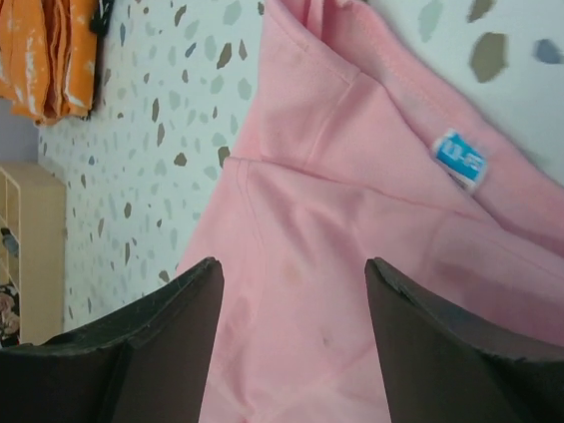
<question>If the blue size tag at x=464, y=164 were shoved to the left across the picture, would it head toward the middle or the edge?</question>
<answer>the middle</answer>
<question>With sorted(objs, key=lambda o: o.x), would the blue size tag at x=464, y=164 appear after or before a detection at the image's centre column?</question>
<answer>after</answer>
